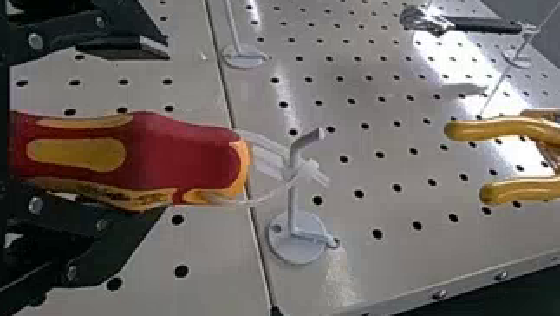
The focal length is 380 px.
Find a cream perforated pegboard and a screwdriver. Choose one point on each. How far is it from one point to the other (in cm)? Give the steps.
Cream perforated pegboard: pixel (189, 276), depth ≈ 18.3 cm
Screwdriver: pixel (139, 160), depth ≈ 11.5 cm
Gap across the image ≈ 6.5 cm
Depth gap = 18.3 − 11.5 = 6.8 cm
Straight-line distance = √(gap across the image² + depth gap²) = √(6.5² + 6.8²) = 9.4 cm
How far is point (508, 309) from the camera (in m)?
0.245
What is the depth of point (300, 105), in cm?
29.4
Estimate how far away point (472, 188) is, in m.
0.272
